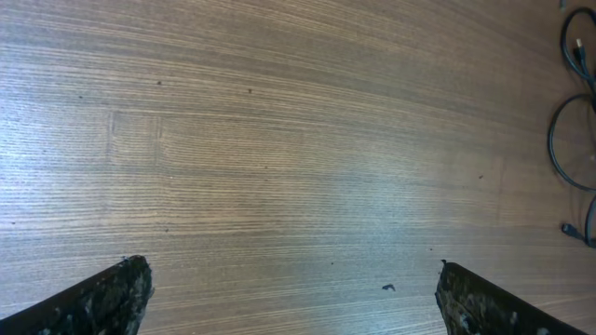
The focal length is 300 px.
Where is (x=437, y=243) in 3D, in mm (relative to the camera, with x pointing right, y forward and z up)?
(175, 380, -95)

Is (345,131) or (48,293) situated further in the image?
(345,131)

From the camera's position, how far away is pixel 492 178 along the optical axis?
41.9 centimetres

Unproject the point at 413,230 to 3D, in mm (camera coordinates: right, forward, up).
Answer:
(140, 366, -75)

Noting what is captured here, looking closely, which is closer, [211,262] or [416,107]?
[211,262]

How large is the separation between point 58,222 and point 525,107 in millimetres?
584

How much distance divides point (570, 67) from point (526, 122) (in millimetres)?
148

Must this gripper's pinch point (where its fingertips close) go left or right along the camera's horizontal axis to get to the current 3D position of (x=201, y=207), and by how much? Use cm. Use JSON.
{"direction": "left", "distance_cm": 8.7}

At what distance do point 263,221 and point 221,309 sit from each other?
0.09m

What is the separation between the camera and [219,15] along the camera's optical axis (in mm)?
279

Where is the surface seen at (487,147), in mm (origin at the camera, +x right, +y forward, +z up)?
(262, 416, 29)

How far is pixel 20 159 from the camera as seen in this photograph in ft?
0.73

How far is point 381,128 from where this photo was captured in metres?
0.35

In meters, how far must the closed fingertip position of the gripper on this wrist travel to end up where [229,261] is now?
0.20

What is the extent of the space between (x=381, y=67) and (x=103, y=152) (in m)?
0.29

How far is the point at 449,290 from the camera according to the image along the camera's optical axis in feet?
0.29

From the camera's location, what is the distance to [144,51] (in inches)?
10.06

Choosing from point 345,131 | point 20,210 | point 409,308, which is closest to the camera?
point 20,210

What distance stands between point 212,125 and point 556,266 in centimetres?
56.3

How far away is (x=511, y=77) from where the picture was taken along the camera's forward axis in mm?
435

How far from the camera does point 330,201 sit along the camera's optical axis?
322mm

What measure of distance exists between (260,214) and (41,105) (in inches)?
7.71

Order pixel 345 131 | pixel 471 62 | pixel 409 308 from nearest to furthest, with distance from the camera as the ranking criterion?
pixel 345 131
pixel 409 308
pixel 471 62

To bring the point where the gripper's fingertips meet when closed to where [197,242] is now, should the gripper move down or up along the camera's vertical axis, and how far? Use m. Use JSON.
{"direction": "down", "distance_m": 0.033}

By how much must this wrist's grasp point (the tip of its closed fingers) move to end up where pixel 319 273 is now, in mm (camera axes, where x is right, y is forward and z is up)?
(23, 222, -77)

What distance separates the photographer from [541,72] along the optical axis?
462 millimetres

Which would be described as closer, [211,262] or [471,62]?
[211,262]
